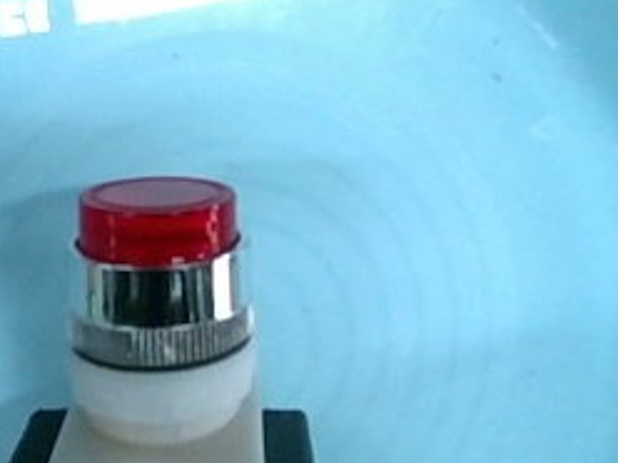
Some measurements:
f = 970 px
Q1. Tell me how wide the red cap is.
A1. about 22mm

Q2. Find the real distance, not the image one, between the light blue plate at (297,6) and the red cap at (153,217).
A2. about 57mm

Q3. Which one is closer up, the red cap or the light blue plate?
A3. the red cap

